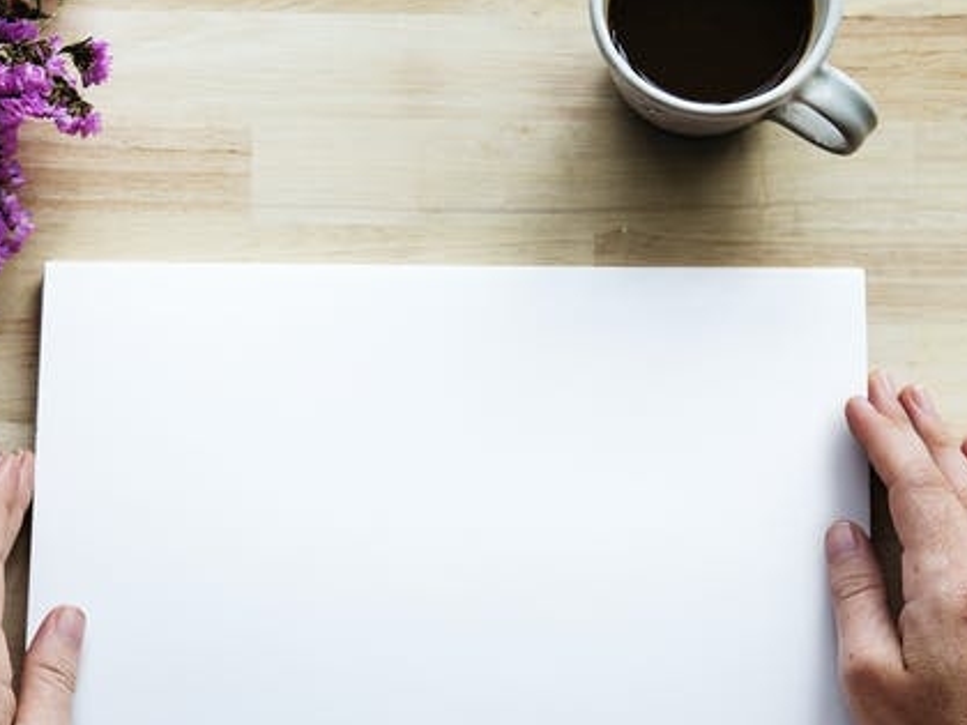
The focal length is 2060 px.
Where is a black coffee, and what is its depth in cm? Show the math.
Position in the image: (712, 10)
Opposite edges: (611, 12), (813, 8)
Size in the image = sqrt((813 - 611)^2 + (12 - 8)^2) = 202 px
Real size: about 6.9 cm
Distance from the camera = focal length * real size / size in the image = 2060 * 6.9 / 202 = 70.4 cm
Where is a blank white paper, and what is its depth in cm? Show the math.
Position in the image: (452, 567)
Opposite edges: (37, 532), (825, 594)
Size in the image = sqrt((825 - 37)^2 + (594 - 532)^2) = 790 px
Real size: about 28.1 cm
Distance from the camera = focal length * real size / size in the image = 2060 * 28.1 / 790 = 73.3 cm
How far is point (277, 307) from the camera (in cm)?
74.5
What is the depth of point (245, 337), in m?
0.74
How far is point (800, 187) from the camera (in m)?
0.75
